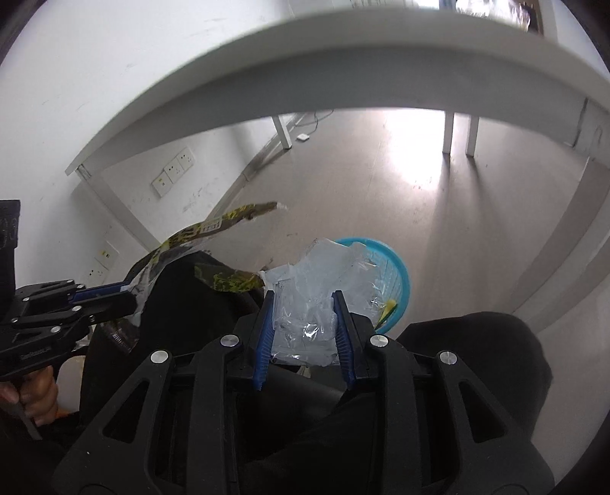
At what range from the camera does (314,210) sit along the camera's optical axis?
1067mm

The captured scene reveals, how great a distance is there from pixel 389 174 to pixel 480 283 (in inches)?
27.39

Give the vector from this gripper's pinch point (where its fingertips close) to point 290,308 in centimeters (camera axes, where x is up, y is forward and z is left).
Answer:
(-0.3, 0.2, 0.9)

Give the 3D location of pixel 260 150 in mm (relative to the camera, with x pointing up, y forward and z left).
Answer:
(595, 1443, 284)

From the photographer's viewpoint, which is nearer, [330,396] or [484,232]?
[330,396]

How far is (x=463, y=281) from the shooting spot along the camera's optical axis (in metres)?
0.662

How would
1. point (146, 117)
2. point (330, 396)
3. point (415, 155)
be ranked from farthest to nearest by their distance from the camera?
point (415, 155)
point (330, 396)
point (146, 117)

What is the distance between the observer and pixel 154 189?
83.3 cm

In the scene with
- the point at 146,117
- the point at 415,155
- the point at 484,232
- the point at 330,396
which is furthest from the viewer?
the point at 415,155

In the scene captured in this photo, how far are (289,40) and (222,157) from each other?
1202 millimetres

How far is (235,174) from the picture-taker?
128.5cm

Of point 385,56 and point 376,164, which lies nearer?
point 385,56

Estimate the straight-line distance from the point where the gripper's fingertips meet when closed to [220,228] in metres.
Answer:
0.103

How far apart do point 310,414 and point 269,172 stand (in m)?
1.329

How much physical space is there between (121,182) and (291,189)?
0.831m

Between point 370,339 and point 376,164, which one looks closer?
point 370,339

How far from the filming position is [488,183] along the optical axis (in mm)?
881

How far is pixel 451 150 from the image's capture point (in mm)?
1099

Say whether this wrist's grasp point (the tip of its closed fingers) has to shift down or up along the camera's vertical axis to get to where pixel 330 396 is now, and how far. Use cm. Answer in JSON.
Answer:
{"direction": "down", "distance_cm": 15.6}

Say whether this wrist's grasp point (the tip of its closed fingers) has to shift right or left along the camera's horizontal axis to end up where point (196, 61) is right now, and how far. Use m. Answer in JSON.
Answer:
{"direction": "left", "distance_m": 0.074}

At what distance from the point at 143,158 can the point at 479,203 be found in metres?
1.454

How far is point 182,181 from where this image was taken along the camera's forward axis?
0.955 metres

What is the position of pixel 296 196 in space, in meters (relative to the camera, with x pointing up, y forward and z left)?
(0.221, 1.161, 0.037)

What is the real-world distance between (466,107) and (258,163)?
1457mm

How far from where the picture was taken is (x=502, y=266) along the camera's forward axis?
63.4cm

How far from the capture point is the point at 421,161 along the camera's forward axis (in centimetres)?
110.1

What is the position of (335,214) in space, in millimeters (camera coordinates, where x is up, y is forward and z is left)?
(115, 1018, -137)
